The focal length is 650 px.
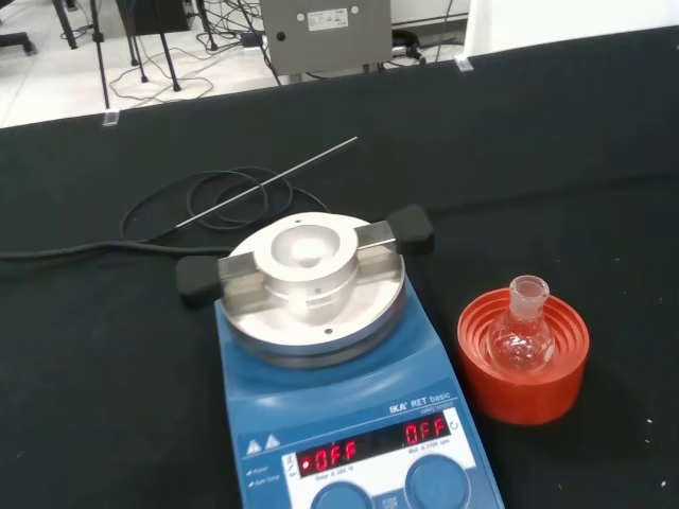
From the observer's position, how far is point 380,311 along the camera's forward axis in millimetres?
459

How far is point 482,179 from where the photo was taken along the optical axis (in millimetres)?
717

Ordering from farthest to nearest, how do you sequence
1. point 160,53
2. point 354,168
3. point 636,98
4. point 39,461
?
point 160,53, point 636,98, point 354,168, point 39,461

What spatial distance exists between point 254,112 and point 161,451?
1.682ft

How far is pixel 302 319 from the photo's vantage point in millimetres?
458

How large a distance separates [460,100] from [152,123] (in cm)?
41.1

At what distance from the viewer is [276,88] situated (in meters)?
0.922

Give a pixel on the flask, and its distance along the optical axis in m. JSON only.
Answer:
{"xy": [522, 334], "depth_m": 0.469}

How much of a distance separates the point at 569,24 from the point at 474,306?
3.131ft

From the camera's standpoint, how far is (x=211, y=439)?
0.496 meters

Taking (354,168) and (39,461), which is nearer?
(39,461)

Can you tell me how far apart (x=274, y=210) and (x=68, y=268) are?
0.713 ft

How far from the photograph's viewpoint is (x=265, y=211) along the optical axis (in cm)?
70.8

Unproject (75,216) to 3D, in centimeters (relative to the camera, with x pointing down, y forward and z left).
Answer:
(-4.3, 72.7, 29.7)

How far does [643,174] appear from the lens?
0.700 m

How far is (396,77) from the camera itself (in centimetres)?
91.4

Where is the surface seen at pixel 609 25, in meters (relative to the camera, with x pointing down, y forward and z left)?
(-0.425, 1.208, -0.492)

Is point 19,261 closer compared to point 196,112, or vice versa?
point 19,261

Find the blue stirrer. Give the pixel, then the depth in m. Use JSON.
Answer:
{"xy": [340, 414], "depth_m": 0.438}
